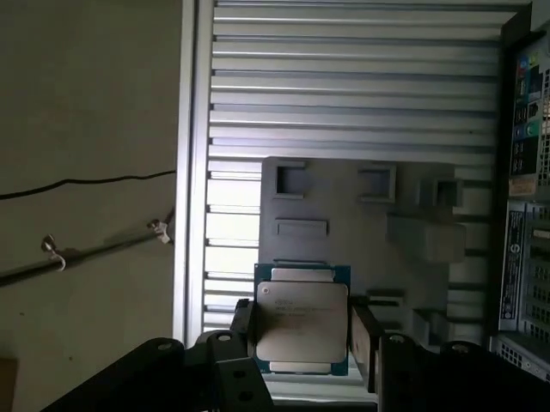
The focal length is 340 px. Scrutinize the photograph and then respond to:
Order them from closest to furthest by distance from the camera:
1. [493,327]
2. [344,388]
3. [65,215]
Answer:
[493,327] < [344,388] < [65,215]

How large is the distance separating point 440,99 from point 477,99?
0.136ft

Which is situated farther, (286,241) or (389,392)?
(286,241)

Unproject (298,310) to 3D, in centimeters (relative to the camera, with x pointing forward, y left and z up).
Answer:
(15.8, -1.1, -4.6)

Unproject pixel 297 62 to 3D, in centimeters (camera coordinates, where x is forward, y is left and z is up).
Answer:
(39.0, -2.5, 17.1)

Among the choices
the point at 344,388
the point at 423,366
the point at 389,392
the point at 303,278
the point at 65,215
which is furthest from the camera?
the point at 65,215

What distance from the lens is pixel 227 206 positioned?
1.316ft

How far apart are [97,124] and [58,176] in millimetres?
248

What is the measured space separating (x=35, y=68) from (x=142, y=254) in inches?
31.66

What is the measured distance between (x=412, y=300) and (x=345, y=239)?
10.4 centimetres

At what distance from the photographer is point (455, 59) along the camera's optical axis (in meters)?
0.381

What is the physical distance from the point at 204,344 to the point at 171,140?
121.7 cm

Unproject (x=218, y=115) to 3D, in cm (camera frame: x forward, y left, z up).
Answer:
(39.6, 6.7, 11.1)

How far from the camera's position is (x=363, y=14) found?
0.385 meters

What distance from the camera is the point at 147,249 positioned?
126.6cm

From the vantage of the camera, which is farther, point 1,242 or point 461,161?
point 1,242

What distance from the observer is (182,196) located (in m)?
0.399

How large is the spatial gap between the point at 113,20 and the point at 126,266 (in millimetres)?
916

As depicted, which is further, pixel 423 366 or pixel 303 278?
pixel 303 278

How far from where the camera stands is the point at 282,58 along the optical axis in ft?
1.283

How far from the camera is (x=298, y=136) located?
0.393 meters

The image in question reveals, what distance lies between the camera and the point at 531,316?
0.347 meters

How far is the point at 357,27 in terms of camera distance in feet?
1.266
